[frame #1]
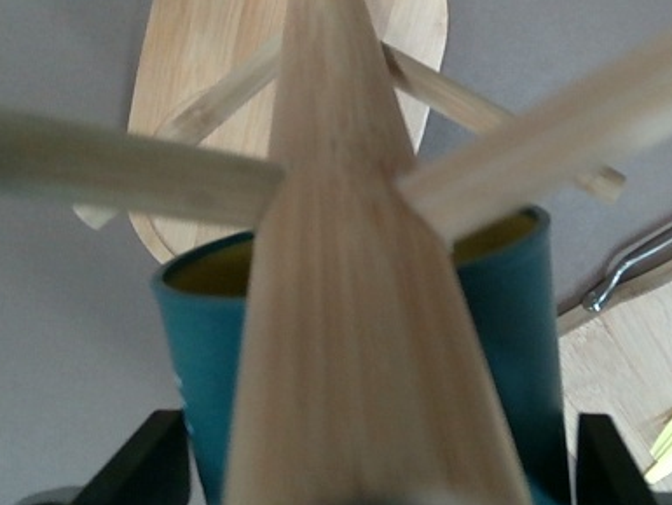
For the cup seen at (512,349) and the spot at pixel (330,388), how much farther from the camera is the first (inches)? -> 1.7in
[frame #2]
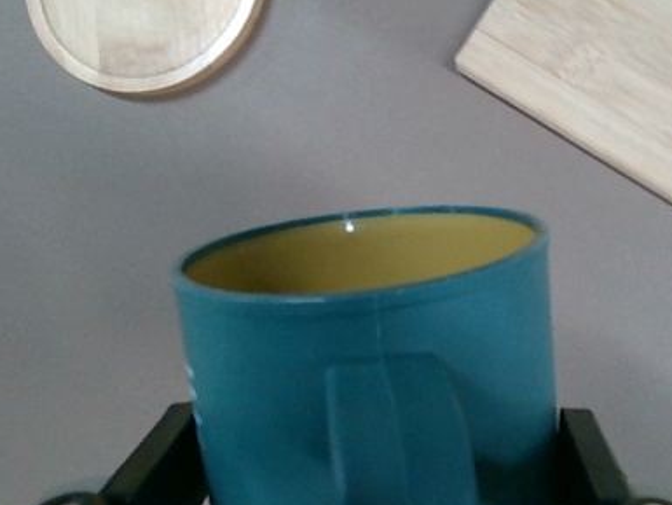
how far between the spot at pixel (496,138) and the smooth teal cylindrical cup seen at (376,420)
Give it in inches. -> 10.3in
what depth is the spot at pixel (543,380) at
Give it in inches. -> 5.1in
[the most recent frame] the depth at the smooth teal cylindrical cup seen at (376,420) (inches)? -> 4.0in
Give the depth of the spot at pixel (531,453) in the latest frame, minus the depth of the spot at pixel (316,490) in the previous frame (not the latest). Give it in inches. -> 2.4in
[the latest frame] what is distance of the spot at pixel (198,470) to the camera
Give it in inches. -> 6.1in
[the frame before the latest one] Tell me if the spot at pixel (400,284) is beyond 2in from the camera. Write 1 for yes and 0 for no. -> 1
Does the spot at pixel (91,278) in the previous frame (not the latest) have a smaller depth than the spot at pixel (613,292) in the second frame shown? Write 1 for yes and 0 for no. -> 0
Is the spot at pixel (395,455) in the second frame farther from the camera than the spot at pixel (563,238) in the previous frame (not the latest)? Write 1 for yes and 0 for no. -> 0
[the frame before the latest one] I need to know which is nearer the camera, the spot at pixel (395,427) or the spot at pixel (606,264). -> The spot at pixel (395,427)
